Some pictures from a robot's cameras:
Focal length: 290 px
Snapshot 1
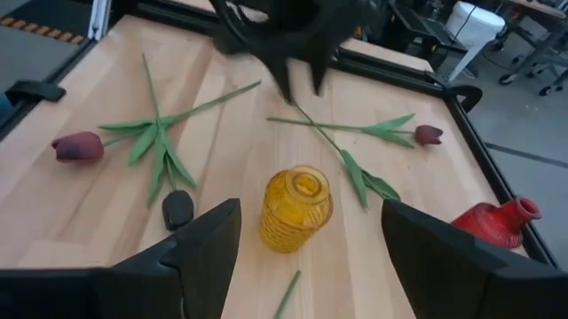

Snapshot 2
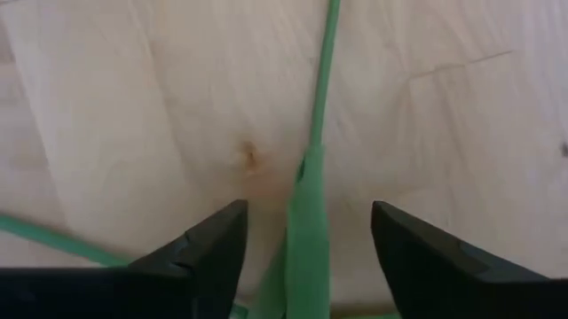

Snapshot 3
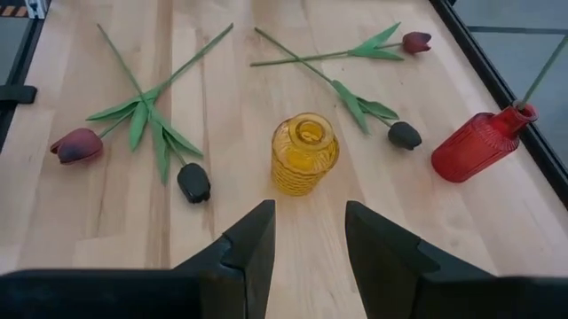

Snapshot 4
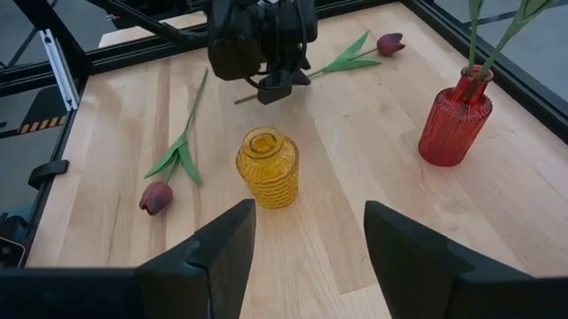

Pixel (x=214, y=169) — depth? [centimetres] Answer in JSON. {"value_cm": 42.2}
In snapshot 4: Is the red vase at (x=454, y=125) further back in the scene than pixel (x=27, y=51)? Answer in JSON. {"value": false}
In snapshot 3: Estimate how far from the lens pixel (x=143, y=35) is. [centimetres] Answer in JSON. {"value_cm": 44.8}
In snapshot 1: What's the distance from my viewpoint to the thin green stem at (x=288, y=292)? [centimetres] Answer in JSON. {"value_cm": 30.3}
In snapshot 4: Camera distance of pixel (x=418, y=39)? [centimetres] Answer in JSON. {"value_cm": 55.5}
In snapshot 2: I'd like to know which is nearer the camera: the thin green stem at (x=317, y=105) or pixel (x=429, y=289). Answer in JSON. {"value": "pixel (x=429, y=289)"}
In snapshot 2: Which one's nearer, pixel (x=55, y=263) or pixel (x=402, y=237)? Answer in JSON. {"value": "pixel (x=402, y=237)"}
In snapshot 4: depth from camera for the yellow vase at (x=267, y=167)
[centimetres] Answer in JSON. {"value_cm": 30.5}
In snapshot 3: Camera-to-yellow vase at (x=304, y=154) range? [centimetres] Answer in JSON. {"value_cm": 28.1}
